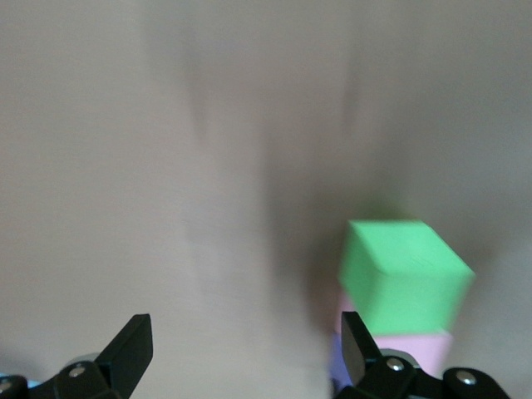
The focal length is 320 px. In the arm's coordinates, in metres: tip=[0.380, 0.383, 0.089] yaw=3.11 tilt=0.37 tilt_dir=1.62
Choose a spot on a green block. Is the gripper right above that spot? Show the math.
Green block: pixel (405, 280)
Spot straight below the gripper: (248, 223)
Error right in the picture ≈ 0.094 m
Error up in the picture ≈ -0.002 m
Picture right, in the arm's axes = (cos(yaw), sin(yaw)) = (cos(3.11), sin(3.11)) = (-1.000, 0.032)
Picture up, in the arm's axes = (-sin(yaw), cos(yaw)) = (-0.032, -1.000)
Move = error right · picture right + error up · picture up = 0.094 · (-1.000, 0.032) + (-0.002) · (-0.032, -1.000) = (-0.094, 0.005) m
Goal = tip + move = (0.380, 0.383) + (-0.094, 0.005) = (0.286, 0.388) m
Distance to move = √((-0.094)² + 0.005²) = 0.094 m
Lined up (within 0.02 m)? 0.094 ≥ 0.02, so no
